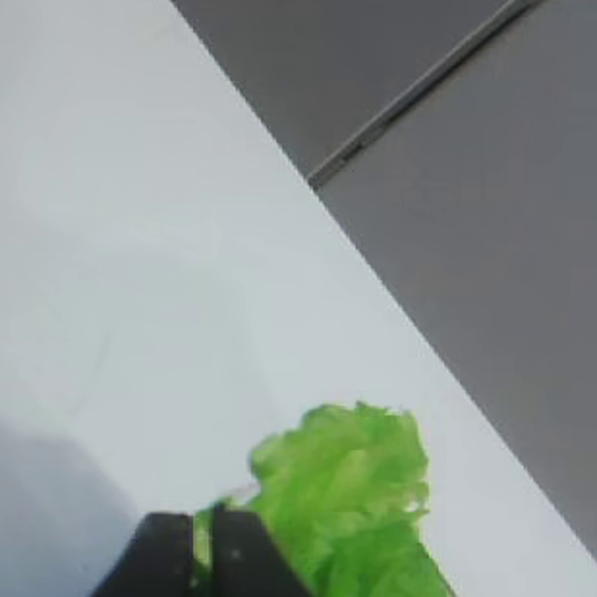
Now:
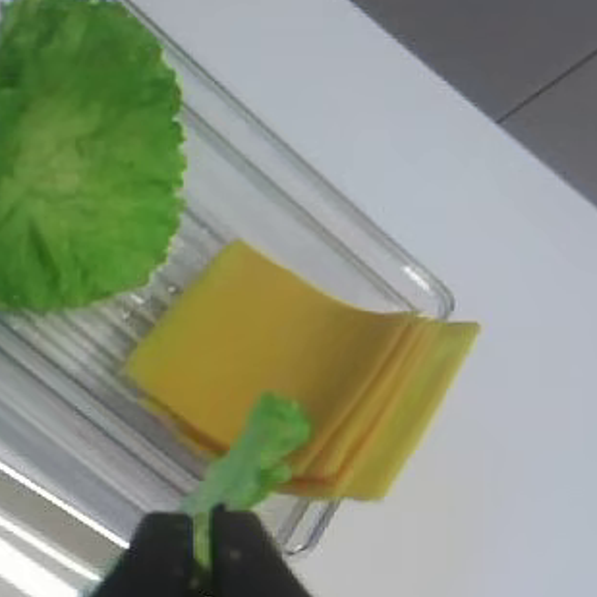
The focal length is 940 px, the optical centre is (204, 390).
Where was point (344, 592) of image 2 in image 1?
out of view
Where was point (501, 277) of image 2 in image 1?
out of view
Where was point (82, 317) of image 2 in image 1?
out of view
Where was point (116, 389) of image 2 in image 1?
out of view
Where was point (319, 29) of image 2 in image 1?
[517, 543]
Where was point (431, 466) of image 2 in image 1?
out of view
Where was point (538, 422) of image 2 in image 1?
out of view
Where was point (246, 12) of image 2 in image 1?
[433, 501]
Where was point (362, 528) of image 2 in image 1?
out of view
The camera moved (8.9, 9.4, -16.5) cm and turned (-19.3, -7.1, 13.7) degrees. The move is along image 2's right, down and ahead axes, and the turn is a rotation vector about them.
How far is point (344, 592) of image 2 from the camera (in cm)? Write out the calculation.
Match in image 1: out of view, so can't triangulate
Depth ≈ 41.3 cm
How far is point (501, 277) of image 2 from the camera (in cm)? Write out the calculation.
Match in image 1: out of view, so can't triangulate
Depth ≈ 48.9 cm
